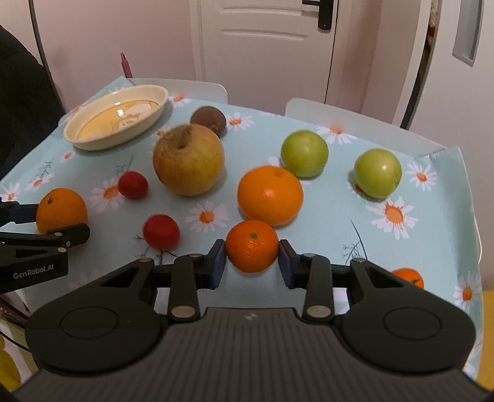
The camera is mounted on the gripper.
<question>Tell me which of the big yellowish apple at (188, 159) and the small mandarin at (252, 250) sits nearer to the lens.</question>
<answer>That's the small mandarin.</answer>
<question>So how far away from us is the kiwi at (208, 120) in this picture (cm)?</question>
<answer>I'd say 29.0 centimetres.</answer>
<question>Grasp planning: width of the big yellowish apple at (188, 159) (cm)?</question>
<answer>Just about 6.8 centimetres.</answer>
